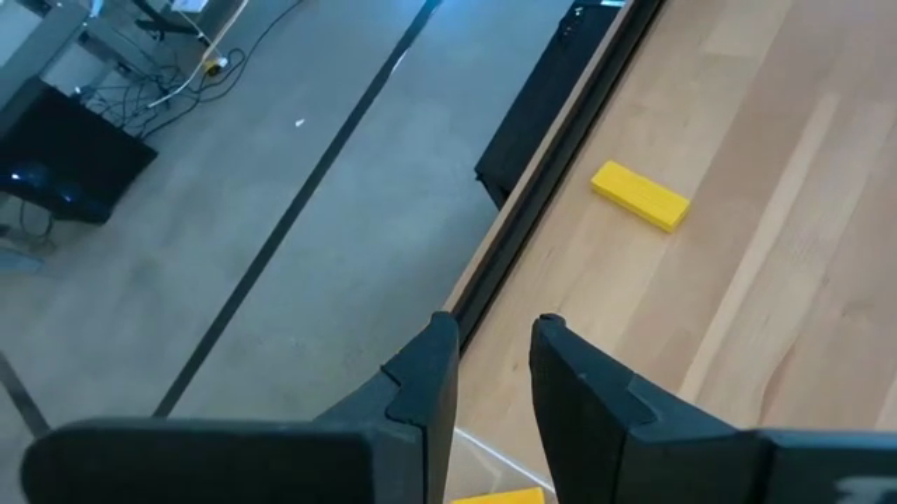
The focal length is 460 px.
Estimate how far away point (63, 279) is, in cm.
207.7
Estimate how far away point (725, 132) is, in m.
0.354
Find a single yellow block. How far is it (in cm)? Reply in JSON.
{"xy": [639, 196], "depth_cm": 34.7}
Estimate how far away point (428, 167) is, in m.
1.536
